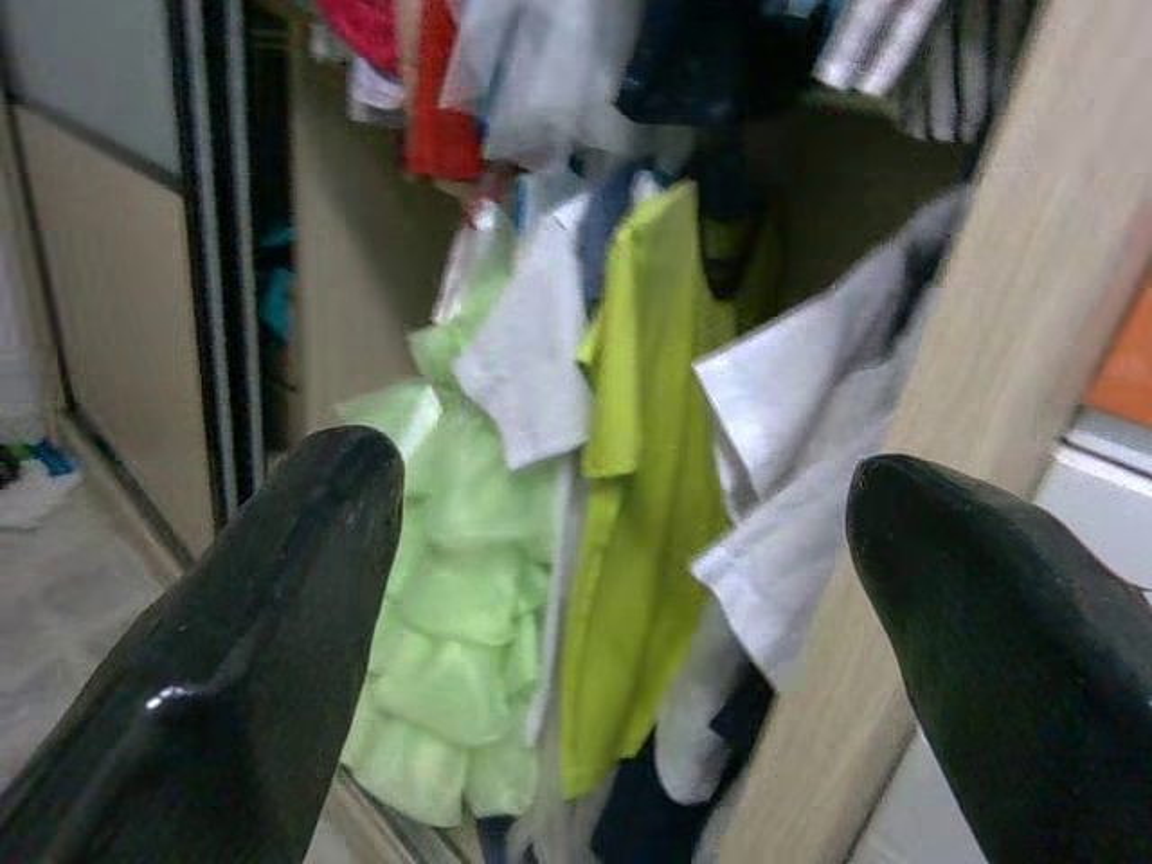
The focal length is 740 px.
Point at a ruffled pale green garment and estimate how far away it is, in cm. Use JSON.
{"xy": [434, 746], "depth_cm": 64.4}
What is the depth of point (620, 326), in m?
0.53
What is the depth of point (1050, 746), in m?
0.06
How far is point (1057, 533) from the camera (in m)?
0.07
